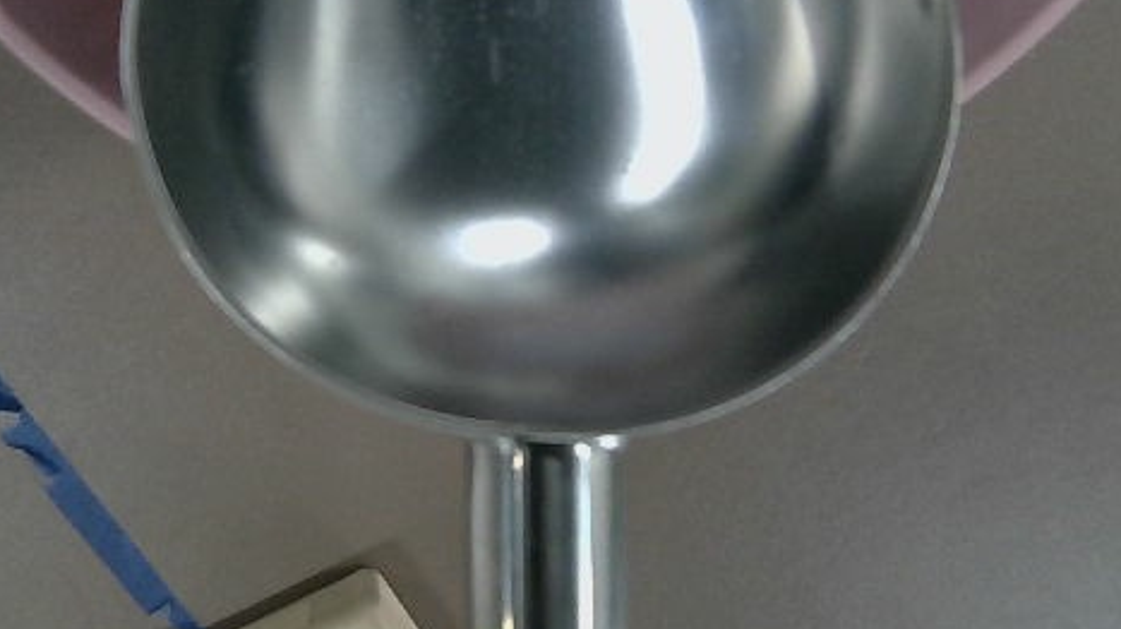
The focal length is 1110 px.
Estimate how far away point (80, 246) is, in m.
0.263
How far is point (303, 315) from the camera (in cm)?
12.0
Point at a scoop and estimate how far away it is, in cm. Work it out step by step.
Position in the image: (541, 56)
Endpoints: (198, 273), (889, 273)
Apparent size = 889 − 198 = 691 px
Physical size ≈ 7.7 cm
Depth = focal length × physical size ÷ apparent size = 1110 × 7.7 ÷ 691 = 12.4 cm
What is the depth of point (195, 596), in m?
0.311
